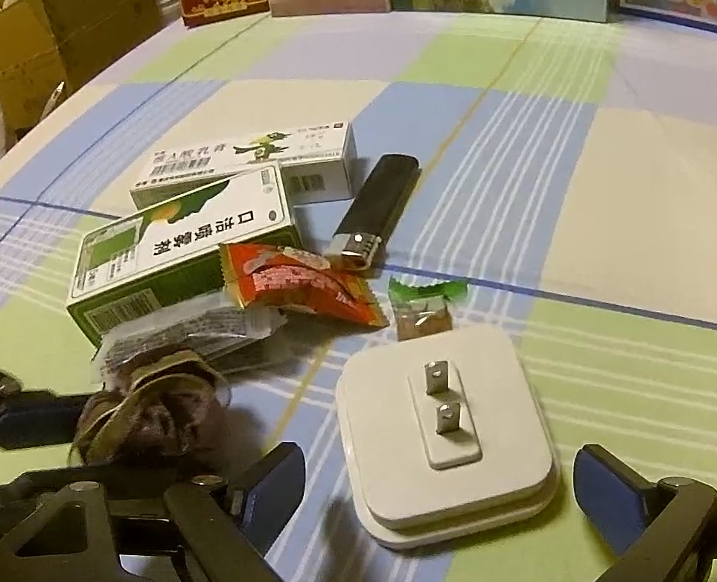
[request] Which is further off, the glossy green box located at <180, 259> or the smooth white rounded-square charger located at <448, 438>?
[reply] glossy green box
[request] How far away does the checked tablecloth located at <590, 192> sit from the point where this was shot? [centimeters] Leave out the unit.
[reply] 26.4
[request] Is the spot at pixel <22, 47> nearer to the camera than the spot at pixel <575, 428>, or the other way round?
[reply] spot at pixel <575, 428>
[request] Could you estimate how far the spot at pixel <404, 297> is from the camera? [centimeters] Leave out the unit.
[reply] 21.5
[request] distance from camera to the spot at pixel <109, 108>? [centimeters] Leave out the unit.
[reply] 46.3
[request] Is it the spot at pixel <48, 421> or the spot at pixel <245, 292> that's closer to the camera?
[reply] spot at pixel <48, 421>
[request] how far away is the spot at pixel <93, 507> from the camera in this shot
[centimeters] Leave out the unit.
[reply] 7.8
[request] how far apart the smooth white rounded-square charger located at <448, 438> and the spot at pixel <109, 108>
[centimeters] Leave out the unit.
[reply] 45.6
